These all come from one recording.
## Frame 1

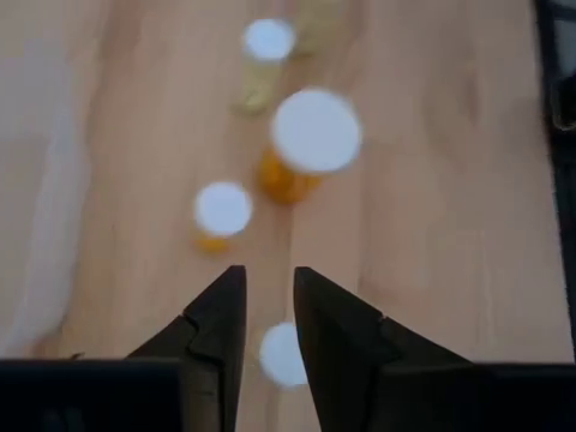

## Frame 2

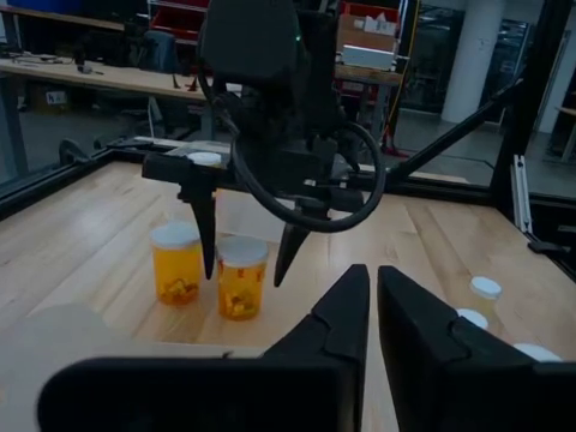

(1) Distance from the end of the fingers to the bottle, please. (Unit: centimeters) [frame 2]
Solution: 25.1 cm
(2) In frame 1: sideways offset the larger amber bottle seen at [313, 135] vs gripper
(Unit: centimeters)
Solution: Right: 2.8 cm
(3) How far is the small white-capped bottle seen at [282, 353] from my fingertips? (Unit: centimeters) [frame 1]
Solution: 13.3 cm
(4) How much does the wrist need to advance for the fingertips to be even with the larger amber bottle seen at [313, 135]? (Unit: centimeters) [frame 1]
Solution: 10.6 cm
